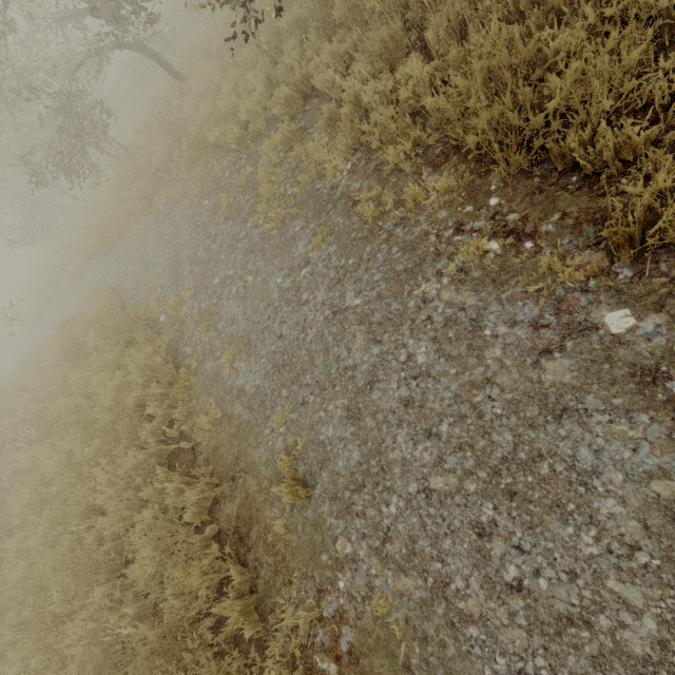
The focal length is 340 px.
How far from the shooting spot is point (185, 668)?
312 cm

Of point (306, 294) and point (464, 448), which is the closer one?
point (464, 448)

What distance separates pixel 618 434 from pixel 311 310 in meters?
2.92

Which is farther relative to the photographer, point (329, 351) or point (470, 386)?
point (329, 351)

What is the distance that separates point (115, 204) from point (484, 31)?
1426 cm

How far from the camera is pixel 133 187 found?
10914 millimetres

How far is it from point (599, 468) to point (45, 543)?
8231mm

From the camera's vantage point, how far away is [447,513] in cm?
229

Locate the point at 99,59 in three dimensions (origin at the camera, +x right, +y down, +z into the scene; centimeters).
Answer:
(-717, -838, 1017)

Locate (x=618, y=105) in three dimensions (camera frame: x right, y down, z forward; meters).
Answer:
(2.03, -1.67, 2.44)

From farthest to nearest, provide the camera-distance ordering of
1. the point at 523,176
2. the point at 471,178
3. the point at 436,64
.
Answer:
the point at 436,64 → the point at 471,178 → the point at 523,176

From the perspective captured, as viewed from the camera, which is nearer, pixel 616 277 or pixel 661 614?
pixel 661 614

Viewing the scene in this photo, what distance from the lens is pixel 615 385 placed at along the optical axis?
6.51 feet

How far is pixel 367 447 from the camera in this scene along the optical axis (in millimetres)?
2854

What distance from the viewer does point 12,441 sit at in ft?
27.1

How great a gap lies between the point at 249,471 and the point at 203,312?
10.2 ft

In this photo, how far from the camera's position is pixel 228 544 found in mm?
3203

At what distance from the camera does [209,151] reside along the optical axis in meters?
8.46

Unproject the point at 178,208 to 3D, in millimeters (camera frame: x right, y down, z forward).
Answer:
(-4163, -3388, 8852)

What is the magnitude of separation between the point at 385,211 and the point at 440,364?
77.6 inches

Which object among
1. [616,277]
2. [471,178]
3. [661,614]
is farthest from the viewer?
[471,178]

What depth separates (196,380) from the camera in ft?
16.6
